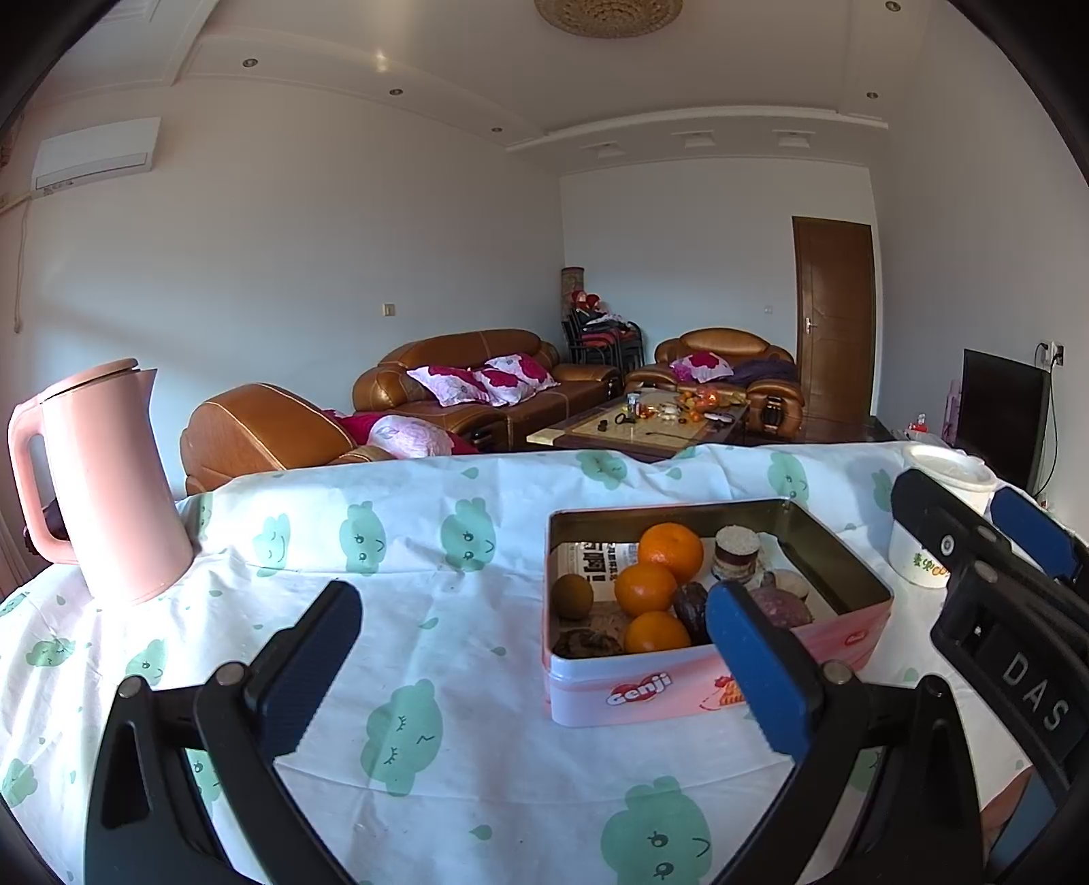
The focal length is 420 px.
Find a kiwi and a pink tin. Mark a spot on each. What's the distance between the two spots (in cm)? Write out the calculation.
Kiwi: at (572, 594), depth ≈ 24.6 cm
Pink tin: at (618, 689), depth ≈ 16.4 cm
Difference across the image ≈ 2.5 cm
Depth difference = 24.6 − 16.4 = 8.2 cm
Distance = √(difference across the image² + depth difference²) = √(2.5² + 8.2²) = 8.6 cm
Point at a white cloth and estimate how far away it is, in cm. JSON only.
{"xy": [512, 797], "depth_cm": 13.5}
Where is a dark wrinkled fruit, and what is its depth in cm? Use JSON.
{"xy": [689, 603], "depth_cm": 20.7}
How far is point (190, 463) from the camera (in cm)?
140.3
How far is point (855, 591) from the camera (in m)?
0.195
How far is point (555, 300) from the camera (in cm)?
437.6
